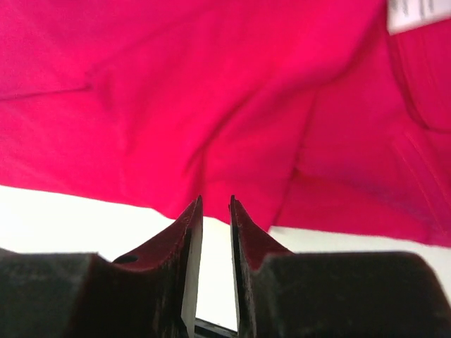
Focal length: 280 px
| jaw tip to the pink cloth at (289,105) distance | 8 centimeters |
